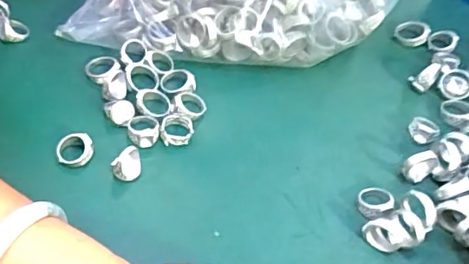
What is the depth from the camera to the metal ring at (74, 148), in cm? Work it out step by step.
Edge pixels: (55, 150), (93, 150)
Real size across the view ~ 2.7 cm
Size in the image = 93 - 55 = 38 px
Focal length ~ 520 px
Distance = focal length * real size / size in the image = 520 * 2.7 / 38 = 36.9 cm
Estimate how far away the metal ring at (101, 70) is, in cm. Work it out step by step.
Edge pixels: (87, 78), (117, 59)
Real size across the view ~ 2.8 cm
Size in the image = sqrt((117 - 87)**2 + (78 - 59)**2) = 36 px
Distance = focal length * real size / size in the image = 520 * 2.8 / 36 = 40.4 cm
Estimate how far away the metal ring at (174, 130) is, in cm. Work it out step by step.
Edge pixels: (159, 130), (194, 130)
Real size across the view ~ 2.5 cm
Size in the image = 194 - 159 = 35 px
Distance = focal length * real size / size in the image = 520 * 2.5 / 35 = 37.1 cm
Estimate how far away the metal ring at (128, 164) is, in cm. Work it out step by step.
Edge pixels: (128, 145), (128, 182)
Real size across the view ~ 2.5 cm
Size in the image = 182 - 145 = 37 px
Distance = focal length * real size / size in the image = 520 * 2.5 / 37 = 35.1 cm
